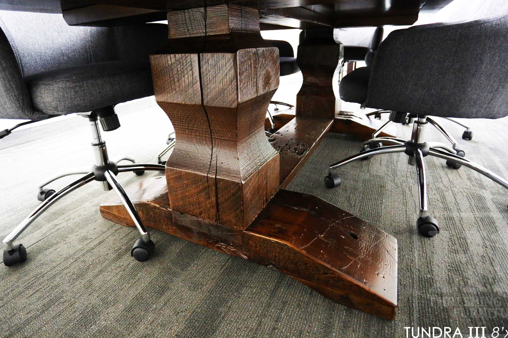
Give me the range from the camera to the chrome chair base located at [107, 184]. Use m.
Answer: Roughly 1.247 m.
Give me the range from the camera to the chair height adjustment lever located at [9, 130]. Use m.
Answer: Roughly 1.280 m.
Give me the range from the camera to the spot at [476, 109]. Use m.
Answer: Roughly 1.017 m.
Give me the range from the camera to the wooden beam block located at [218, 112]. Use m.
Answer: Roughly 0.927 m.
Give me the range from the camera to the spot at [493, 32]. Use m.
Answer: Roughly 0.926 m.
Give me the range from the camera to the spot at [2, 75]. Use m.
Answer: Roughly 0.874 m.
